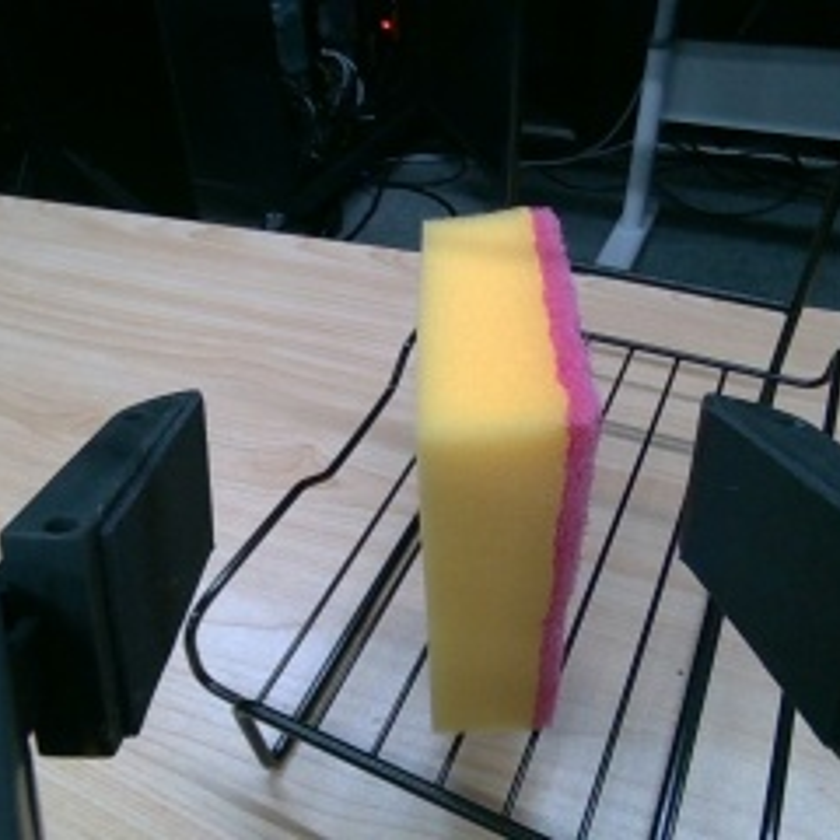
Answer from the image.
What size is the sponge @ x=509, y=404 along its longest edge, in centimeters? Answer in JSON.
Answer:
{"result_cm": 12.4}
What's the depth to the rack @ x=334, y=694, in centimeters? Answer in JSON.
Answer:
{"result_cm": 24.2}
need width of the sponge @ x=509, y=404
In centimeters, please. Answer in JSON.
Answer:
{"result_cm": 2.8}
